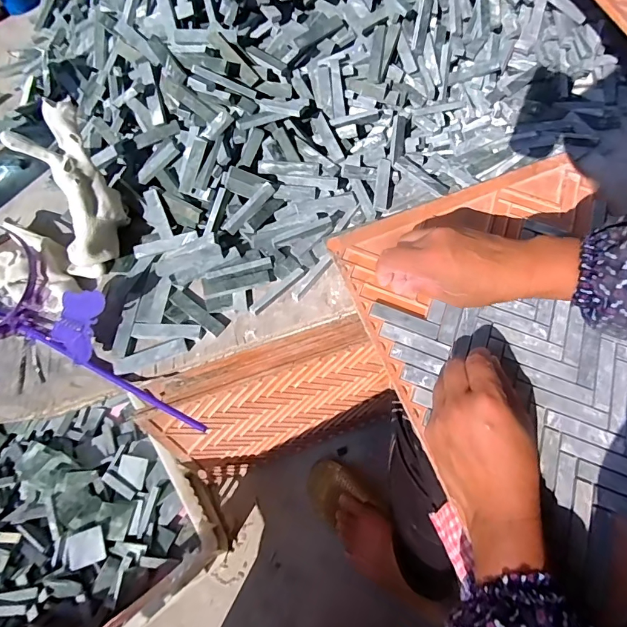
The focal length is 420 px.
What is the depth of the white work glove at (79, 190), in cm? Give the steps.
Edge pixels: (41, 105), (119, 256)
Actual size ≈ 16.2 cm
Size in the image = sqrt((119 - 41)^2 + (256 - 105)^2) = 170 px
Distance = focal length * actual size / size in the image = 420 * 16.2 / 170 = 40.0 cm
